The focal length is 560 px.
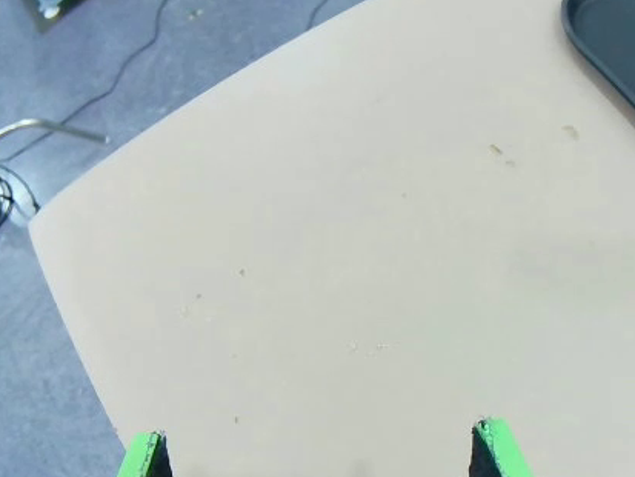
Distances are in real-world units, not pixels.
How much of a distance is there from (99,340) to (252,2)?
154.1 centimetres

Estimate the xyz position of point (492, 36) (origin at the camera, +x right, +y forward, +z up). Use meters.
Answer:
(0.134, 0.401, 0.159)

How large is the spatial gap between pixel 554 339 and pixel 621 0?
11.67 inches

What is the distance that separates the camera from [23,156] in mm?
1646

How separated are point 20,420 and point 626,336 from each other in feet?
5.141

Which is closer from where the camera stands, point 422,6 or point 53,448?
point 422,6

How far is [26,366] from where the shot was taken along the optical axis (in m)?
1.436

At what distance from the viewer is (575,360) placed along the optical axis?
31.2cm

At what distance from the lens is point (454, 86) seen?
1.282ft

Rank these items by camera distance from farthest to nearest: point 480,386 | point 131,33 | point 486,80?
point 131,33, point 486,80, point 480,386

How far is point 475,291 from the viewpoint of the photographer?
33.8 cm

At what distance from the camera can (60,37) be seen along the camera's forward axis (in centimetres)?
179.8

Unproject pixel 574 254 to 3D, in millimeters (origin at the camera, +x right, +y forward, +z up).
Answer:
(165, 335, -8)

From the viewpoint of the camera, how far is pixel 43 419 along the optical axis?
4.504 feet

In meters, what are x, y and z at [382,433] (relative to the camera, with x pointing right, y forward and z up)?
(0.039, 0.319, -0.116)

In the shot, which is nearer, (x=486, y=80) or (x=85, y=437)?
(x=486, y=80)

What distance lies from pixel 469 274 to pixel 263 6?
153.8cm

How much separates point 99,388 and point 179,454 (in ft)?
0.254

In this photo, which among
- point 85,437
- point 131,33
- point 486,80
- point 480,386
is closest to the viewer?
point 480,386

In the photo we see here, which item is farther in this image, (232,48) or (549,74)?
(232,48)

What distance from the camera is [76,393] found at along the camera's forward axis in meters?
1.380

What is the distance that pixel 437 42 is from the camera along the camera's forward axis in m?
0.407

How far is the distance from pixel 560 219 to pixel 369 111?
0.153 metres
